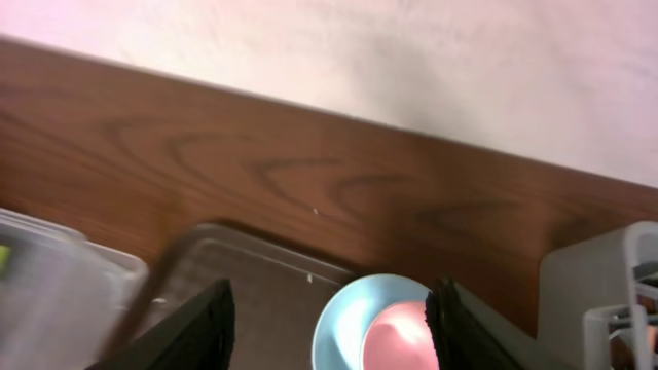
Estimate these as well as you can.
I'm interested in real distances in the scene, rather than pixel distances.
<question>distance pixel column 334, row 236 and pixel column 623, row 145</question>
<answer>Looks like 31.2 cm.</answer>
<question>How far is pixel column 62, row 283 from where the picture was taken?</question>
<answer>Maybe 31.2 cm.</answer>
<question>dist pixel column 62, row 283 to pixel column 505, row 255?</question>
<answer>They're about 43.5 cm apart.</answer>
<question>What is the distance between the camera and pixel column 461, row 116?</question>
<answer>Close to 36.8 cm.</answer>
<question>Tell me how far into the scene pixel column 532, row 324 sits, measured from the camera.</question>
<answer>It's about 31.1 cm away.</answer>
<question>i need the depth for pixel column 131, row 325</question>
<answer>The camera is 29.7 cm from pixel column 131, row 325.</answer>
